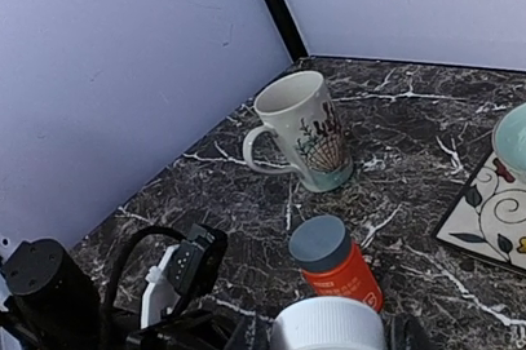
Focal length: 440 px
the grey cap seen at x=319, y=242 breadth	4.9 cm.
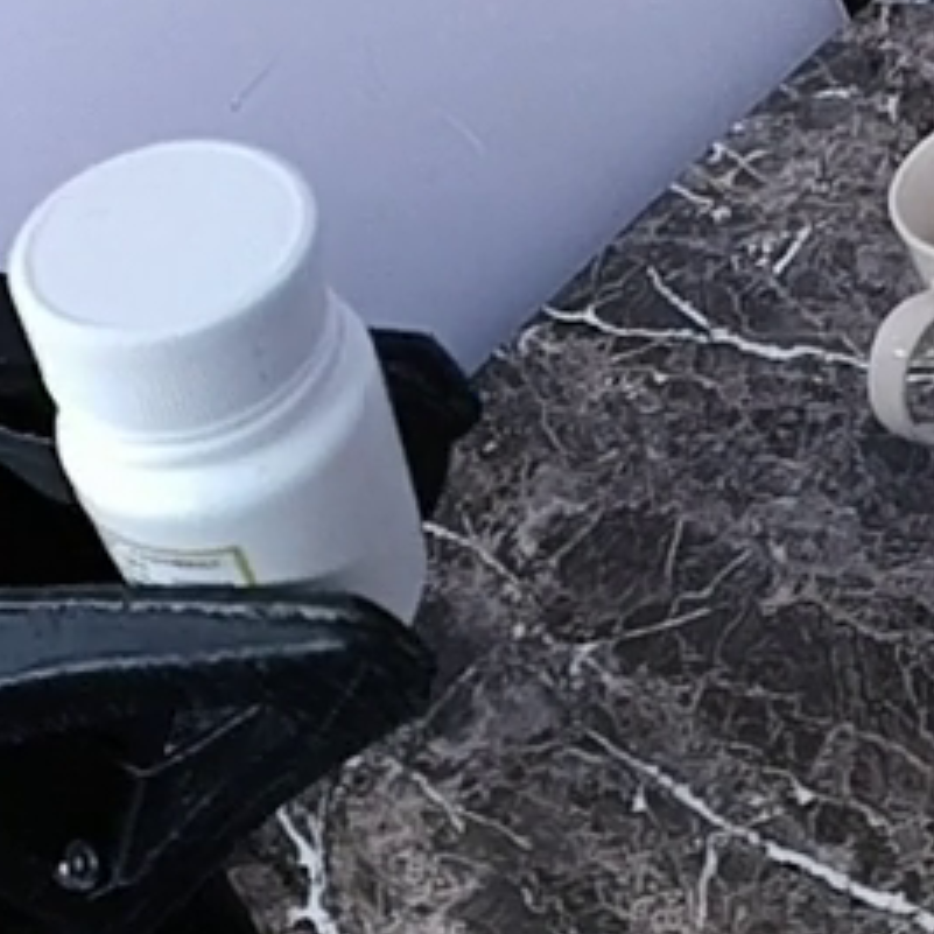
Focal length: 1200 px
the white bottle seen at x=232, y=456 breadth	3.2 cm.
